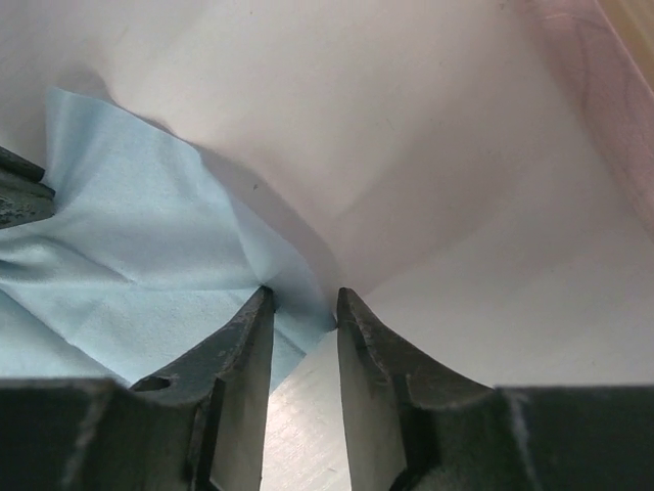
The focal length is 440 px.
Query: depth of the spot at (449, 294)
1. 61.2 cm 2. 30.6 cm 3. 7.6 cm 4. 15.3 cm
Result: 4
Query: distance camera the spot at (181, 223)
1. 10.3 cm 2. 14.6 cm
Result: 2
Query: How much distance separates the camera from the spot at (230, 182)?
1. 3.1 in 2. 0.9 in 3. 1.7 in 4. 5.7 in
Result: 4
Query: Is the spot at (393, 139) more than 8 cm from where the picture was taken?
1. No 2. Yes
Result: 2
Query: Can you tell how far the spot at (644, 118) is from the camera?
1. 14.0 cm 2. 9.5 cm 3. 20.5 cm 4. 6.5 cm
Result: 2
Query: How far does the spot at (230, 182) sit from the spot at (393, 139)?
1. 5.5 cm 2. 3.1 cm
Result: 1
